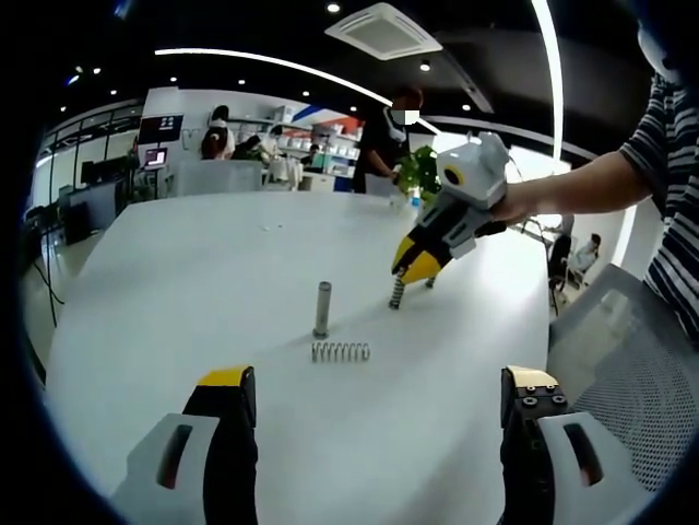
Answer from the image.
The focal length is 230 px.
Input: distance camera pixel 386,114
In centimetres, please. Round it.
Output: Approx. 130cm.
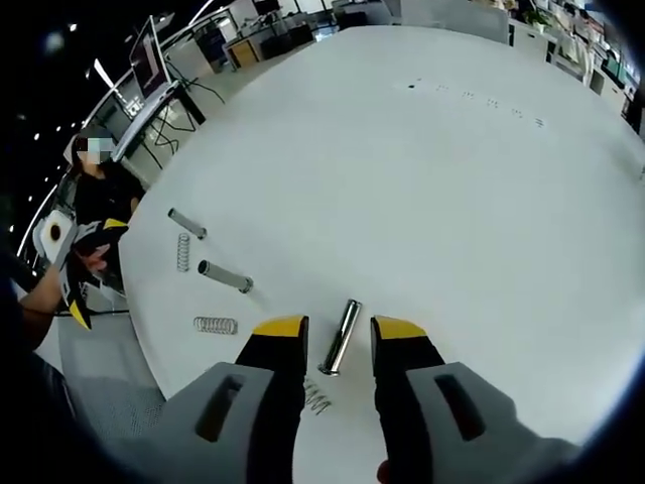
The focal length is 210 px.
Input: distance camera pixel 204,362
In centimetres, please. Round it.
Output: Approx. 16cm.
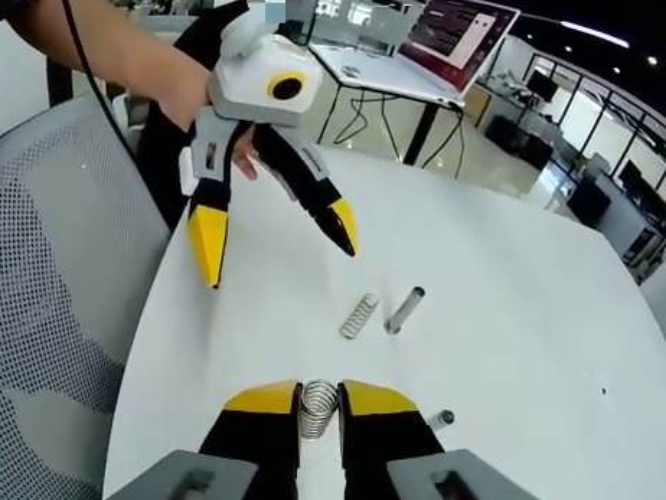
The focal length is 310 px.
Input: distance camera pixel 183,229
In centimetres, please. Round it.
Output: Approx. 32cm.
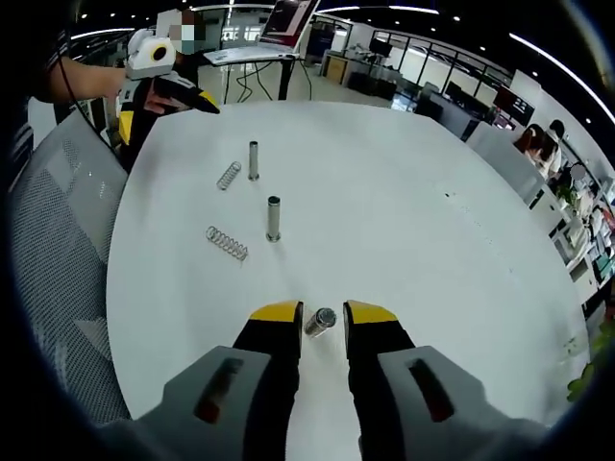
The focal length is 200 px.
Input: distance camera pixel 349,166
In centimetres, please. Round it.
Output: Approx. 41cm.
